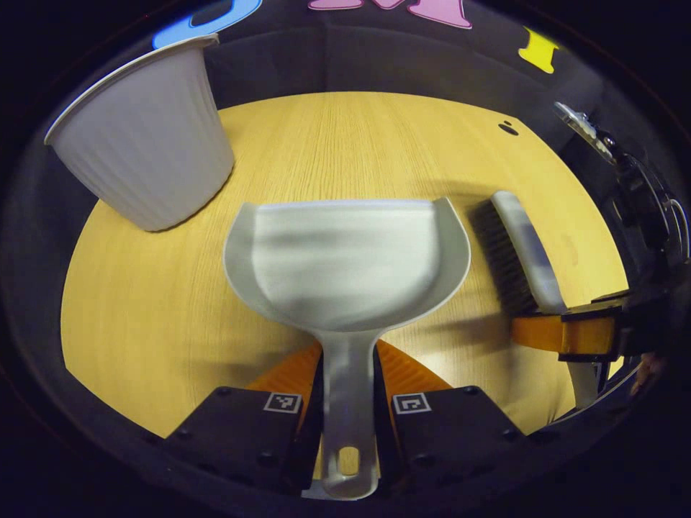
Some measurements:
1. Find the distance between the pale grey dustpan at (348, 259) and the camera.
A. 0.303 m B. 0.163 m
B. 0.163 m
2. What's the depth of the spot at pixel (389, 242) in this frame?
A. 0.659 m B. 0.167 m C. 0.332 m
B. 0.167 m
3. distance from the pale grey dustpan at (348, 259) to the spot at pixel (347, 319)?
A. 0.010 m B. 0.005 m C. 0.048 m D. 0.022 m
C. 0.048 m
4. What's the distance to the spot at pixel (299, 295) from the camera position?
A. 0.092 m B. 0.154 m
B. 0.154 m
